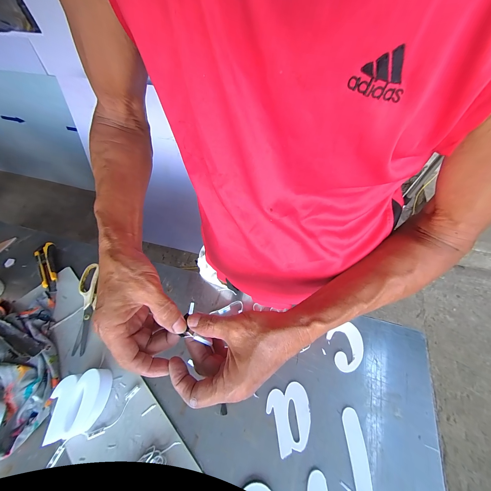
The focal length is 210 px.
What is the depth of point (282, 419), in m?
0.355
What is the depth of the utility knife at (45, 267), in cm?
51.4
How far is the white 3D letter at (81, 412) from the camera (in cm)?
35.7
